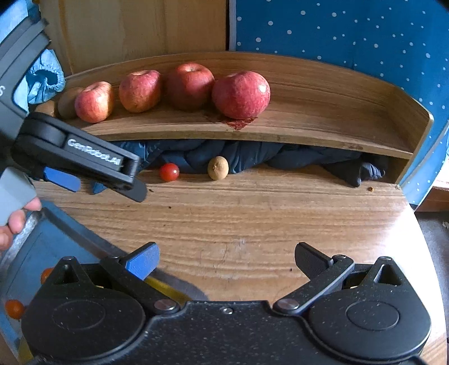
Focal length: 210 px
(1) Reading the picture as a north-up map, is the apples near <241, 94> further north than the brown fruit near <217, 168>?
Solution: yes
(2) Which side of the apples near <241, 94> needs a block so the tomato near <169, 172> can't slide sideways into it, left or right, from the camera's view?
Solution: left
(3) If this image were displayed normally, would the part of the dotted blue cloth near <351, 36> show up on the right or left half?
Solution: right
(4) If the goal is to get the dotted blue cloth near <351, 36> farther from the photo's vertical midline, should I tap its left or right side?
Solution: left
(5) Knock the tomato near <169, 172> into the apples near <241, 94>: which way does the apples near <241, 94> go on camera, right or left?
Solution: right
